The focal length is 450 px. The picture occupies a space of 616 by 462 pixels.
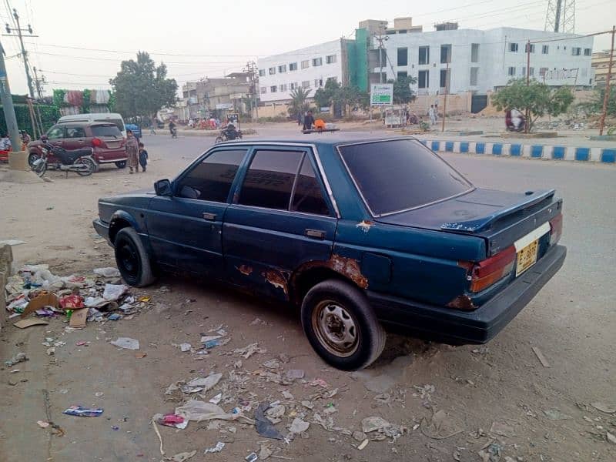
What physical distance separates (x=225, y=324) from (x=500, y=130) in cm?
2730

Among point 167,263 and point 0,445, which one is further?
point 167,263

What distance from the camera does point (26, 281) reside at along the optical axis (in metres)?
5.15

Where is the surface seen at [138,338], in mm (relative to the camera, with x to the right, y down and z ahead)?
(-1502, 950, 4023)

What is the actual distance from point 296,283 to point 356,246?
28.8 inches

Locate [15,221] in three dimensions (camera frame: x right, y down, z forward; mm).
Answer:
(-5536, -182, 8617)

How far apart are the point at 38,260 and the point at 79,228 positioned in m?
2.06

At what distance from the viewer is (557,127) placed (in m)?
28.0

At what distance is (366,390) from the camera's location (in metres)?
3.11

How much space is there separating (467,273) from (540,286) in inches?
39.4

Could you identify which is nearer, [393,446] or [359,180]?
[393,446]

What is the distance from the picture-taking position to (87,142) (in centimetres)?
1608

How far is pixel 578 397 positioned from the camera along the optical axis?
2.93 m

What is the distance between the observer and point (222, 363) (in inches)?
139

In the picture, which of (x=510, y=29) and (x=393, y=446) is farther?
(x=510, y=29)

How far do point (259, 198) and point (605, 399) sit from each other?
279 cm

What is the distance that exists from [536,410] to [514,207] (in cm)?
128

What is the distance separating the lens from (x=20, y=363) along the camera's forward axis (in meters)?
3.58

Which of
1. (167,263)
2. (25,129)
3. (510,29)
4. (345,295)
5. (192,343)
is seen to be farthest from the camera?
(510,29)

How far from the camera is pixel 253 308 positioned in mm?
4496

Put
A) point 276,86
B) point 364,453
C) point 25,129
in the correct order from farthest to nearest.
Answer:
point 276,86, point 25,129, point 364,453

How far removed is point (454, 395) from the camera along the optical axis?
302 cm

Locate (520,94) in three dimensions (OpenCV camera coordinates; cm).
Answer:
(953, -614, 2044)
